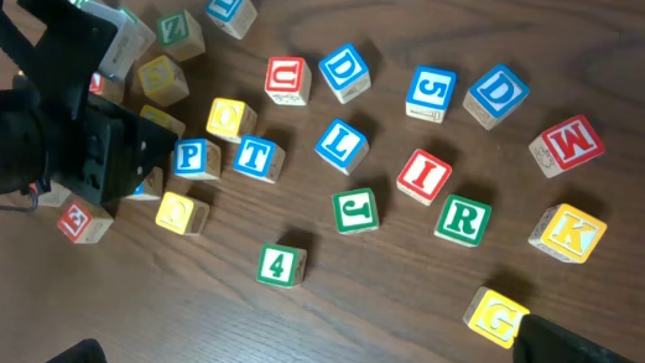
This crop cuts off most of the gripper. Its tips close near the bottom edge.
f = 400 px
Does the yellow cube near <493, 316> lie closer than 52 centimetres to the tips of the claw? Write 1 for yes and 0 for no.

1

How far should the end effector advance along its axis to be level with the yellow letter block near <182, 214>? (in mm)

Around 237 millimetres forward.

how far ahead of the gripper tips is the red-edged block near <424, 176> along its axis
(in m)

The red-edged block near <424, 176> is 0.205 metres ahead.

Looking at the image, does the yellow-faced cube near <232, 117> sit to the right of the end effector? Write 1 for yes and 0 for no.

0

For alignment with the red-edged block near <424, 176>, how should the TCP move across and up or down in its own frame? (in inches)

It's 3.5 inches right and 1.0 inches down in the gripper's frame.

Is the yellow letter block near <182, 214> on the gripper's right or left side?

I'd say left.

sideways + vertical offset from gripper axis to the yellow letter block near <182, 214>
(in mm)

Shift 99 millimetres left and 71 millimetres down.

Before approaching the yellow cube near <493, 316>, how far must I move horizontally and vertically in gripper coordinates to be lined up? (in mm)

Aligning the claw with the yellow cube near <493, 316> in the end effector's frame takes 131 millimetres right and 104 millimetres down.

